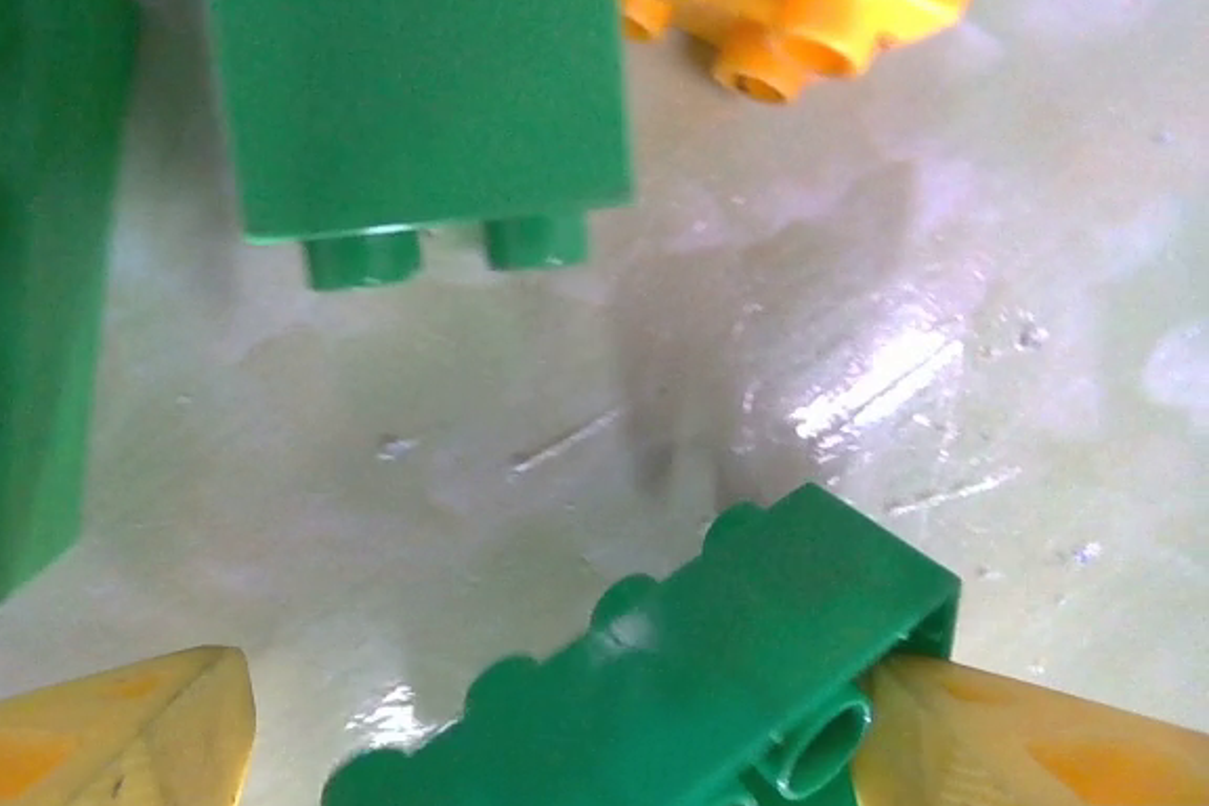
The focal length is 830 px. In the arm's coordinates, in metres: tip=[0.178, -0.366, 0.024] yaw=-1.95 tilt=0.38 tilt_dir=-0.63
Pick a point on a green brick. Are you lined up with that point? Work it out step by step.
Green brick: at (664, 737)
Where the gripper would land: (546, 637)
Offset right in the image ≈ 0.009 m
Offset up in the image ≈ -0.002 m
Image right, in the arm's axes = (cos(yaw), sin(yaw)) = (cos(-1.95), sin(-1.95)) = (-0.370, -0.929)
Image up, in the arm's axes = (-sin(yaw), cos(yaw)) = (0.929, -0.370)
Move = offset right * image right + offset up * image up = 0.009 * (-0.370, -0.929) + (-0.002) * (0.929, -0.370) = (-0.005, -0.008) m
Goal = tip + move = (0.178, -0.366) + (-0.005, -0.008) = (0.173, -0.374) m
Distance to move = sqrt((-0.005)^2 + (-0.008)^2) = 0.009 m
Lined up (within 0.02 m)? 0.009 < 0.02, so yes
